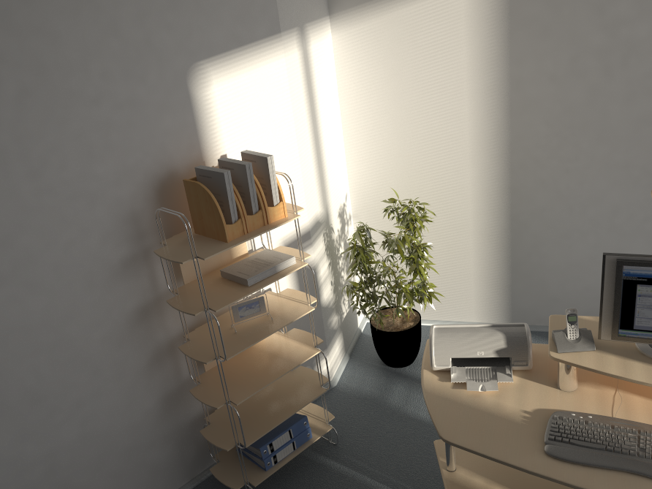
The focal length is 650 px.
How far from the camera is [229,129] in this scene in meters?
3.16

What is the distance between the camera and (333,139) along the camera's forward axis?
407 cm

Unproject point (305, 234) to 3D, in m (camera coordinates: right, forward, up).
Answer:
(-0.11, 3.68, 0.05)

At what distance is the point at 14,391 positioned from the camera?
2665mm

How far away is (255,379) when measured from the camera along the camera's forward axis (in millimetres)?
3153

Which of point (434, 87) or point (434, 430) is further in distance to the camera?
point (434, 87)

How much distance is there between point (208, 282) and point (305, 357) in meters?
0.63

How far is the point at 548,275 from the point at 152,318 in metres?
2.55

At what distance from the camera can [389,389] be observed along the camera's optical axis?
3979 millimetres

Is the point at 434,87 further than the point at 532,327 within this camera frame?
No

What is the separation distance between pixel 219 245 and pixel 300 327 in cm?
115

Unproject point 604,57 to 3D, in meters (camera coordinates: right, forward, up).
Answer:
(1.54, 3.59, 1.04)

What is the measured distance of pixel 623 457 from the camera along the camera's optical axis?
7.30 ft

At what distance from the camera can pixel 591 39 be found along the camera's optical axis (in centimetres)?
357

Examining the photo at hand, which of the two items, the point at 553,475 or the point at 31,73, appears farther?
the point at 31,73

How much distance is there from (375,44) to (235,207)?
1.68 m

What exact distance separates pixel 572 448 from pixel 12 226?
2.26m

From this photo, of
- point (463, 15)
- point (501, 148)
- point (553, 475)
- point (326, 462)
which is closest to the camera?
point (553, 475)

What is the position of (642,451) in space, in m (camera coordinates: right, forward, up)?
(1.11, 2.24, -0.72)

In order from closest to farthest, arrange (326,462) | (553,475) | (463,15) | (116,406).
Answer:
(553,475)
(116,406)
(326,462)
(463,15)

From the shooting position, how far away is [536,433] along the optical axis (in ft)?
7.94

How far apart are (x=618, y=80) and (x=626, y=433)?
2.12 metres

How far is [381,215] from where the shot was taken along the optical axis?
4.41m
